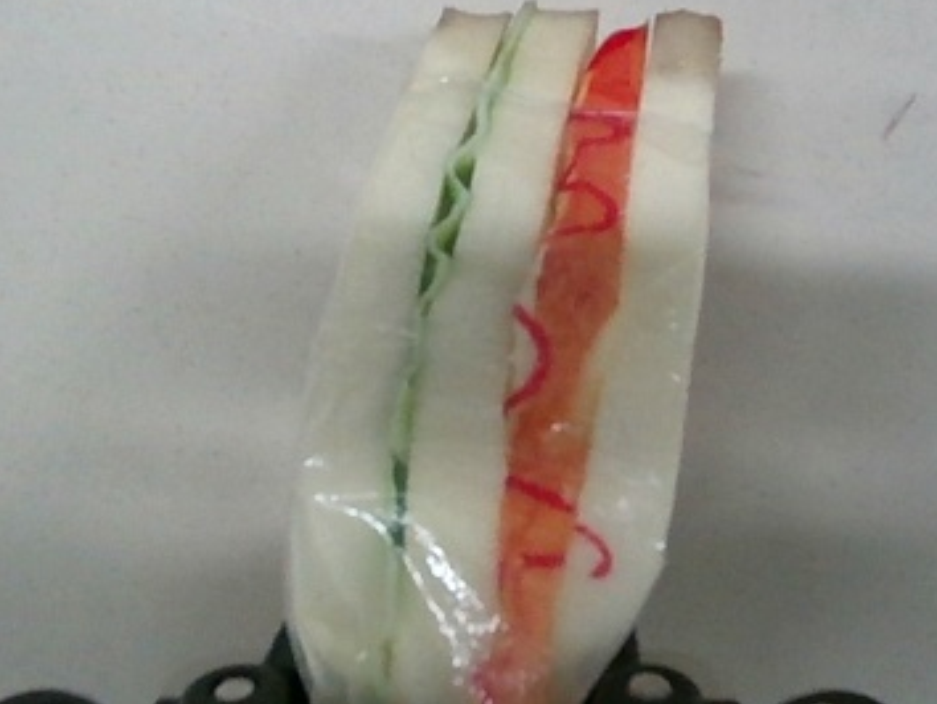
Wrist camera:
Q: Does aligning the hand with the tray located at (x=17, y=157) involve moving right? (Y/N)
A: N
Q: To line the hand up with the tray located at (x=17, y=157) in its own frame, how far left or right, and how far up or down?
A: left by 0.091 m / up by 0.069 m
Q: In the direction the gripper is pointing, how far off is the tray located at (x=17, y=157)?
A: about 0.046 m
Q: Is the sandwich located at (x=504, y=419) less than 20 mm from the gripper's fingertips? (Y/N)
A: N
